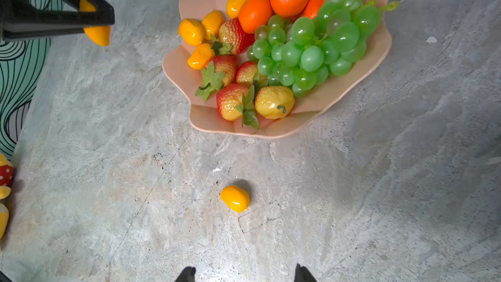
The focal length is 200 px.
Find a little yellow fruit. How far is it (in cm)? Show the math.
Position in the image: (234, 195)
Edge pixels: (223, 189), (247, 206)
Size in the image = √((247 - 223)² + (206 - 189)²) = 29 px
True size ≈ 3.4 cm
Distance from the camera = focal length · true size / size in the image = 200 · 3.4 / 29 = 23.4 cm
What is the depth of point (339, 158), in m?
0.224
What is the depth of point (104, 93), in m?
0.402
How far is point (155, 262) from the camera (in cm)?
28.5
